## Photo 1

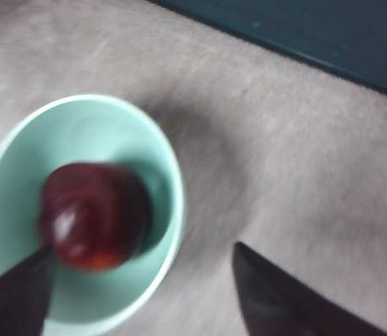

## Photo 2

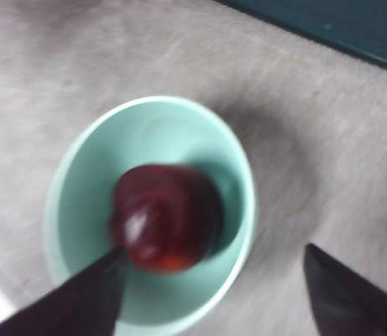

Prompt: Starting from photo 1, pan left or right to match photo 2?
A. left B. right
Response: A. left

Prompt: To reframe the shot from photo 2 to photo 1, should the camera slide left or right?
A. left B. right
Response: B. right

